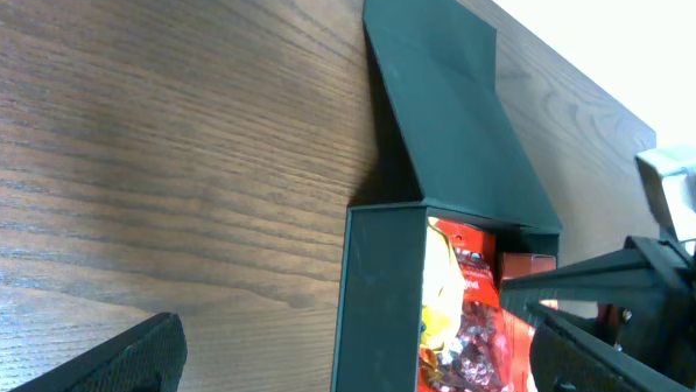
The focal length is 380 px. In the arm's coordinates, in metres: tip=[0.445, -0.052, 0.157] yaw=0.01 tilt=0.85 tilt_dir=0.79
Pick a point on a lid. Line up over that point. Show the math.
Lid: at (434, 41)
Going straight down, the gripper lands at: (174, 278)
Offset right in the image ≈ 0.228 m
Offset up in the image ≈ 0.223 m
Image right, in the arm's axes = (cos(yaw), sin(yaw)) = (cos(0.01), sin(0.01)) = (1.000, 0.010)
Image up, in the arm's axes = (-sin(yaw), cos(yaw)) = (-0.010, 1.000)
Move = offset right × image right + offset up × image up = 0.228 × (1.000, 0.010) + 0.223 × (-0.010, 1.000) = (0.226, 0.225) m
Goal = tip + move = (0.445, -0.052) + (0.226, 0.225) = (0.671, 0.173) m
Distance to move = √(0.226² + 0.225²) = 0.319 m
Lined up before the move (within 0.02 m)? 0.319 ≥ 0.02, so no
